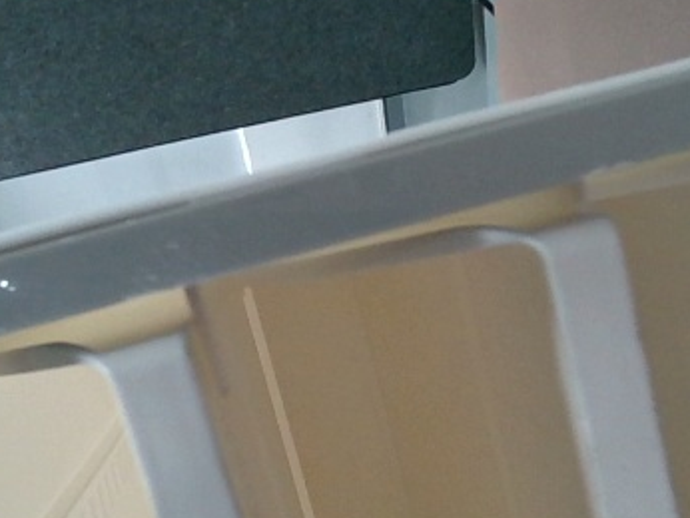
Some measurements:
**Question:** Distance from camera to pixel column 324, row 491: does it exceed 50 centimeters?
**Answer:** No

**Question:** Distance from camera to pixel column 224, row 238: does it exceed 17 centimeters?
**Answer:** No

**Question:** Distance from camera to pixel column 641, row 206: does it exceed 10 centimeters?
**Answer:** Yes

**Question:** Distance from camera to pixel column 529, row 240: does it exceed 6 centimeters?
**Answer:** Yes

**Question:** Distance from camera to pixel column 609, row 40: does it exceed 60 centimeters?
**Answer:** No

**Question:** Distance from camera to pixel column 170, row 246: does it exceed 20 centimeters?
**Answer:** No

